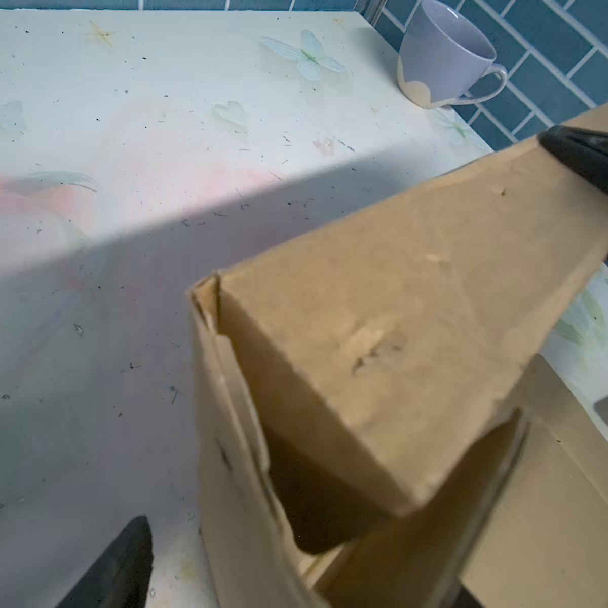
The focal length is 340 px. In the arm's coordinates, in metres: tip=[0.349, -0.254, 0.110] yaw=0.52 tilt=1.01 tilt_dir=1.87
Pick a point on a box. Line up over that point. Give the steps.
Box: at (368, 338)
Where the gripper would land: (195, 534)
Offset right in the picture ≈ 0.004 m
Offset up in the picture ≈ 0.029 m
Picture right, in the arm's axes = (cos(yaw), sin(yaw)) = (cos(0.52), sin(0.52)) = (0.868, 0.497)
Picture up, in the arm's axes = (-sin(yaw), cos(yaw)) = (-0.497, 0.868)
Move = offset right × picture right + offset up × picture up = 0.004 × (0.868, 0.497) + 0.029 × (-0.497, 0.868) = (-0.011, 0.027) m
New position = tip + move = (0.349, -0.254) + (-0.011, 0.027) = (0.338, -0.227) m
Length of the move = √((-0.011)² + 0.027²) = 0.029 m
Lined up before the move (within 0.02 m)? 0.029 ≥ 0.02, so no
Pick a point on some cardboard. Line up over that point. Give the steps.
Cardboard: at (557, 552)
Where the gripper would land: (195, 534)
Offset right in the picture ≈ 0.253 m
Offset up in the picture ≈ -0.013 m
Picture right, in the arm's axes = (cos(yaw), sin(yaw)) = (cos(0.52), sin(0.52)) = (0.868, 0.497)
Picture up, in the arm's axes = (-sin(yaw), cos(yaw)) = (-0.497, 0.868)
Move = offset right × picture right + offset up × picture up = 0.253 × (0.868, 0.497) + (-0.013) × (-0.497, 0.868) = (0.226, 0.114) m
New position = tip + move = (0.349, -0.254) + (0.226, 0.114) = (0.575, -0.140) m
Length of the move = √(0.226² + 0.114²) = 0.253 m
Lined up before the move (within 0.02 m)? 0.253 ≥ 0.02, so no
